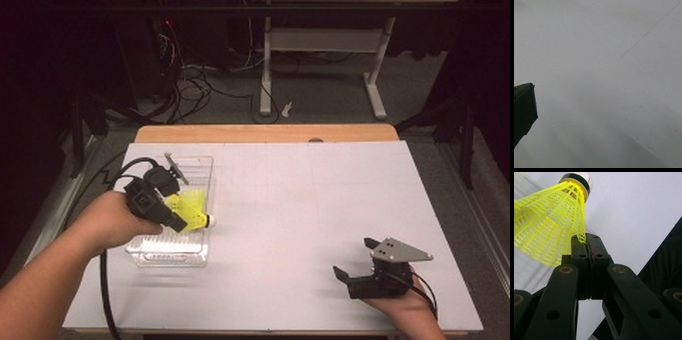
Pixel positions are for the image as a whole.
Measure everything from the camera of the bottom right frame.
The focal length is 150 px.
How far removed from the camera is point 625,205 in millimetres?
262

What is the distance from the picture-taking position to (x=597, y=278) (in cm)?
8.9

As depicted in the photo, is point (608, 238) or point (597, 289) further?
point (608, 238)

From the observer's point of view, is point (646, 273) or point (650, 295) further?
point (646, 273)

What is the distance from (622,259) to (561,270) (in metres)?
0.205

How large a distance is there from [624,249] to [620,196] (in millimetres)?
89

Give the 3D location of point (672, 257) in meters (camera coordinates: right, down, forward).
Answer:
(0.169, 0.004, 0.375)

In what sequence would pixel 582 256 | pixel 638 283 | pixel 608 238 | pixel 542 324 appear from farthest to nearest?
1. pixel 608 238
2. pixel 582 256
3. pixel 638 283
4. pixel 542 324

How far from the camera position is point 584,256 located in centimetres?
9.1

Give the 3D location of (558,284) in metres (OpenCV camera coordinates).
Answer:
(-0.017, 0.013, 0.065)

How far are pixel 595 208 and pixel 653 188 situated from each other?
112 mm

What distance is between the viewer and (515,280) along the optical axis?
213 millimetres

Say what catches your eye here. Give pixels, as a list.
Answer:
- yellow shuttlecock (547, 224)

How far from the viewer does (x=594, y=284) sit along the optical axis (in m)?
0.089

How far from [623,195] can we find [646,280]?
7.68 inches

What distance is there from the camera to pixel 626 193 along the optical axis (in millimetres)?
260

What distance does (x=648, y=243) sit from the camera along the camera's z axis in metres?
0.286

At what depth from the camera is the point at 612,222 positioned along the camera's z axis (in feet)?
0.844
